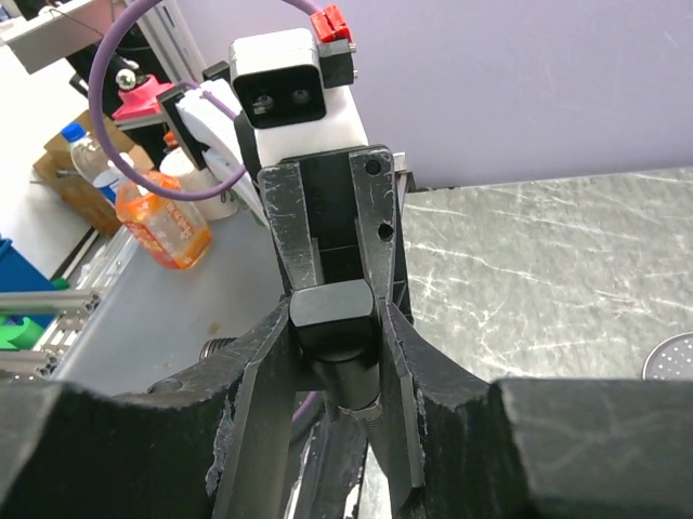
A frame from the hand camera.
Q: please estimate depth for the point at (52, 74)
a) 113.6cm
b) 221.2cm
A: b
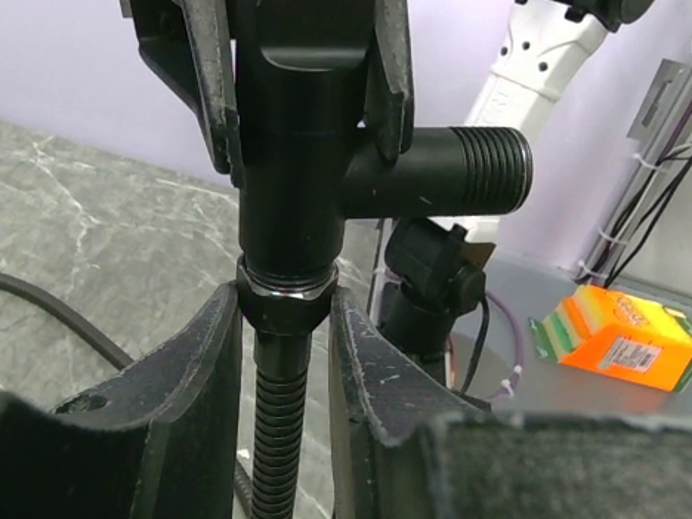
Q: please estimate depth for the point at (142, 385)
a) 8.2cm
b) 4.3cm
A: a
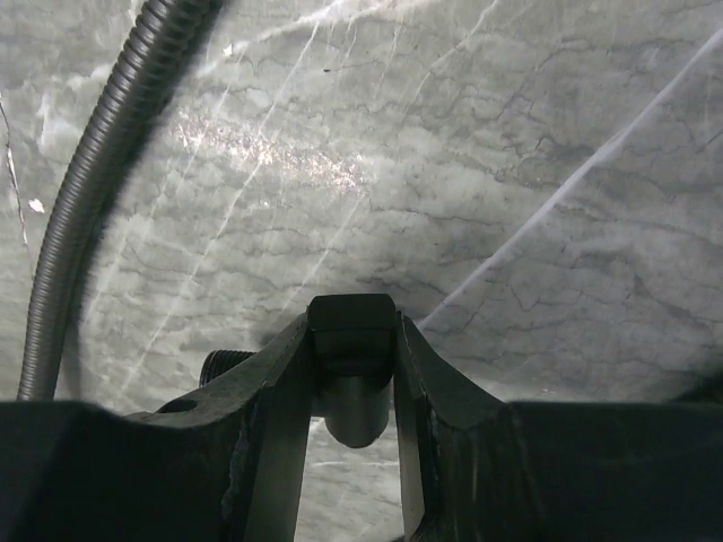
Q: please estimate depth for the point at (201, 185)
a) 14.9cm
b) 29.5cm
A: a
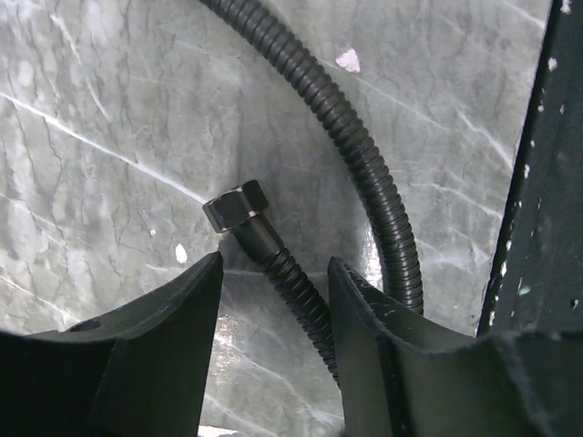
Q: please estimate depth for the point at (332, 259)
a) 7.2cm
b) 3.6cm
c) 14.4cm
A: c
